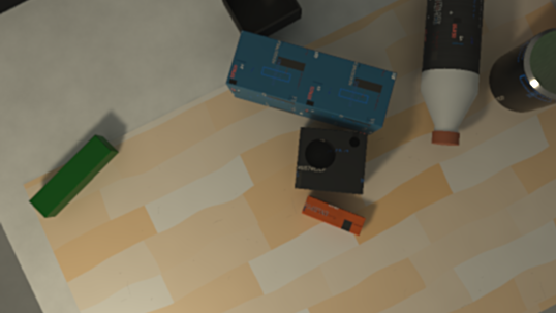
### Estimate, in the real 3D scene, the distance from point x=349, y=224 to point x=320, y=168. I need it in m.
0.07 metres

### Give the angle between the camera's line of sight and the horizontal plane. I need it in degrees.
87 degrees

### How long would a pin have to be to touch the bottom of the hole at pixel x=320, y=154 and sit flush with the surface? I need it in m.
0.03 metres

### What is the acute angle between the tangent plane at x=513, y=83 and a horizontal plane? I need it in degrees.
90 degrees

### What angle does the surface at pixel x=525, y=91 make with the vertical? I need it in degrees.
0 degrees

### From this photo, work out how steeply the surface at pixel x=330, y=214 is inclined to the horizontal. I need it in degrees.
0 degrees

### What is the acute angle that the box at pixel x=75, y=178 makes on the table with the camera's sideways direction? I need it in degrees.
46 degrees

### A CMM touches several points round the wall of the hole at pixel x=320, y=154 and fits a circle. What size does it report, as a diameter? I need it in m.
0.03 metres

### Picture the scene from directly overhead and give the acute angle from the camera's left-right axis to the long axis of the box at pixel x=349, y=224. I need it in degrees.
22 degrees

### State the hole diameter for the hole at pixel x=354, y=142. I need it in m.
0.01 metres

